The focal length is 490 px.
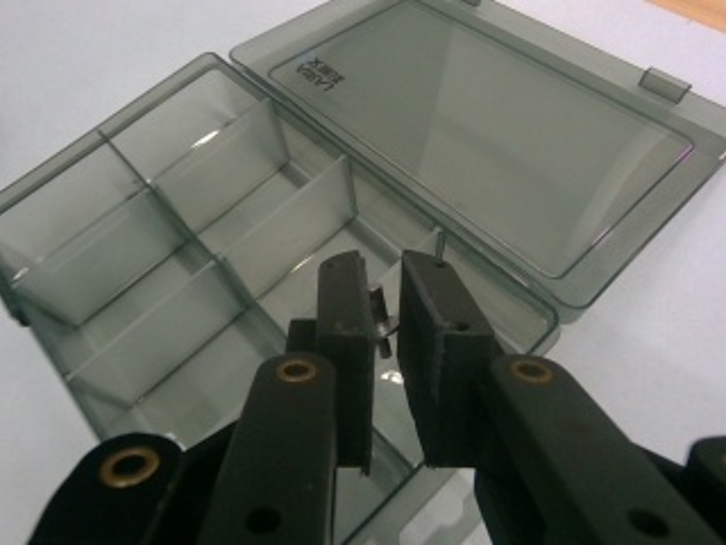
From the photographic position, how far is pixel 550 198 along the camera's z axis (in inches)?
8.62

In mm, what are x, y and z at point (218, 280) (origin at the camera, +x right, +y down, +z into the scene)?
(-53, 3, 179)

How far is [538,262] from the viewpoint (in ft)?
0.668

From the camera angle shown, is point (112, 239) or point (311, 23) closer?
point (112, 239)

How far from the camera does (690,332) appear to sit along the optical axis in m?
0.189

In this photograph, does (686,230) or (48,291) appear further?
(686,230)

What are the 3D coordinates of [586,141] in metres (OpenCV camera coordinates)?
(0.102, -0.060, 0.231)

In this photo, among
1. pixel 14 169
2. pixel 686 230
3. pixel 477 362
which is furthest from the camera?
pixel 14 169

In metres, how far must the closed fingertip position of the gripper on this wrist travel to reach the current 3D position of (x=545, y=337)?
0.069

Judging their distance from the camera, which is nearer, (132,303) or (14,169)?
(132,303)

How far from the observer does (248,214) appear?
0.231 meters

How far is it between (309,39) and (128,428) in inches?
8.80

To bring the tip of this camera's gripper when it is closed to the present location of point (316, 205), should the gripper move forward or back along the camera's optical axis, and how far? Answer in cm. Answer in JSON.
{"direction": "forward", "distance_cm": 8.5}

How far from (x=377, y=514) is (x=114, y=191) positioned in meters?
0.188

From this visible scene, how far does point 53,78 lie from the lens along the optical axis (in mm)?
291

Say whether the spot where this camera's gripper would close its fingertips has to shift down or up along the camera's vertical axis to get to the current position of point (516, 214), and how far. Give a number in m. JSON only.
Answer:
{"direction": "up", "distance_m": 0.033}

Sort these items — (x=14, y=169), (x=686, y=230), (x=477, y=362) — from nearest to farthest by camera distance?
1. (x=477, y=362)
2. (x=686, y=230)
3. (x=14, y=169)

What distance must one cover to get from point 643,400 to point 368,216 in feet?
0.417

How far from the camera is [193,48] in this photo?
0.292m

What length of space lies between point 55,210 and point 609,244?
23.7cm

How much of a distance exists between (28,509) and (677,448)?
235mm

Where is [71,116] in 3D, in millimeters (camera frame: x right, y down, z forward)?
(-169, -90, 275)

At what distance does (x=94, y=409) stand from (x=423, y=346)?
0.409 feet

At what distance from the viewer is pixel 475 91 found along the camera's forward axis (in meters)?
0.251

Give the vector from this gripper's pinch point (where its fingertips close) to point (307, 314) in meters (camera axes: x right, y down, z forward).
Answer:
(-0.026, 0.009, 0.091)

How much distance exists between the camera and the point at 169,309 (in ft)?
0.557

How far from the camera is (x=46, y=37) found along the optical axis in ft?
1.018
